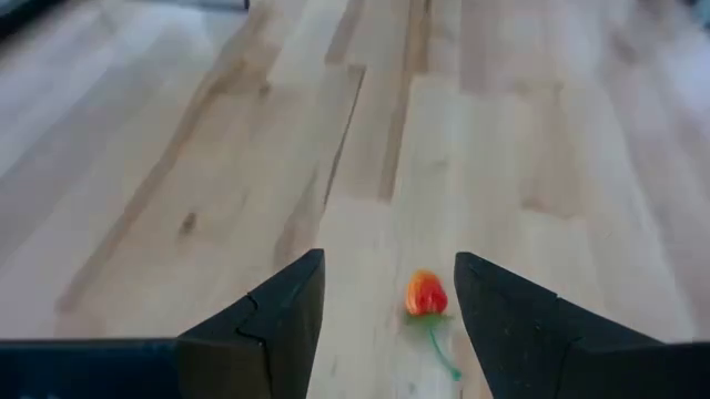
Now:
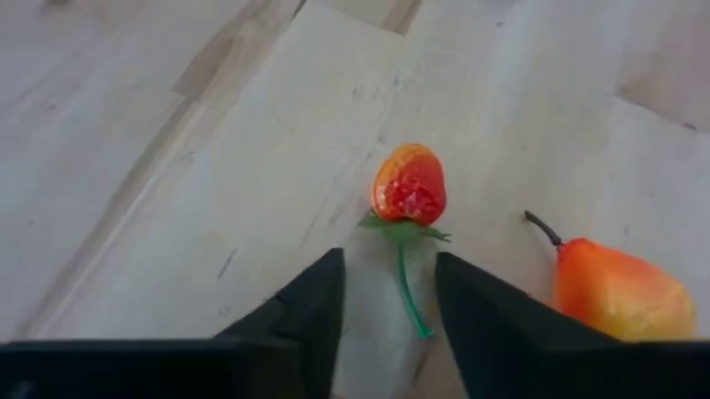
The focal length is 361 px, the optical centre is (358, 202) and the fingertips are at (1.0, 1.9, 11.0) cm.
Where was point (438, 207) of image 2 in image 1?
[444, 301]
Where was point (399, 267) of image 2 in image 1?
[433, 342]
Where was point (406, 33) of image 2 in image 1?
[391, 200]
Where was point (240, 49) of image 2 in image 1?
[300, 234]
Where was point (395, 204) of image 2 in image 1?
[422, 306]
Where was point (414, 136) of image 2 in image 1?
[417, 263]
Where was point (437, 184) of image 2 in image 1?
[440, 288]
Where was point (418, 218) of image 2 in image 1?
[436, 310]
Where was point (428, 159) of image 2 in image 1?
[431, 275]
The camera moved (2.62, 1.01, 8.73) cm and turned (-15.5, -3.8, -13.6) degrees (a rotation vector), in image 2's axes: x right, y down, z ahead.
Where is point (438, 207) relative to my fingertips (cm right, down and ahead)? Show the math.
In image 1: (444, 301)
Lens distortion: small, but there's too little parallax to triangulate reliably
Estimated depth ≈ 10.3 cm
Right of the camera = (x − centre x) × depth ÷ focal length = (438 − 358) × 10.3 ÷ 361 = 2.3 cm
Down from the camera = (y − centre y) × depth ÷ focal length = (207 − 202) × 10.3 ÷ 361 = 0.1 cm
Offset = (right, down, depth) − fingertips = (2.3, 0.1, 10.3) − (1.0, 1.9, 11.0) = (1.3, -1.8, -0.7) cm
Between the fingers? no
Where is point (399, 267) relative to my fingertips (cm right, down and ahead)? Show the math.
In image 1: (433, 342)
Lens distortion: small
Without the rotation = (433, 342) rotated by (15.5, 3.8, 13.6) degrees = (430, 255)
Parallax in x = 430 − 399 = 31 px
Pixels from centre = 430 − 358 = 72 px
Depth = (focal length × move right − pixels from centre × move ahead) ÷ parallax = (361 × 2.62 − 72 × 8.73) ÷ 31 = (945.82 − 628.56) ÷ 31 = 317.26 ÷ 31 = 10.2 cm
Right of the camera = (x − centre x) × depth ÷ focal length = (399 − 358) × 10.2 ÷ 361 = 1.2 cm
Down from the camera = (y − centre y) × depth ÷ focal length = (267 − 202) × 10.2 ÷ 361 = 1.8 cm
Offset = (right, down, depth) − fingertips = (1.2, 1.8, 10.2) − (1.0, 1.9, 11.0) = (0.2, -0.1, -0.8) cm
Between the fingers? yes
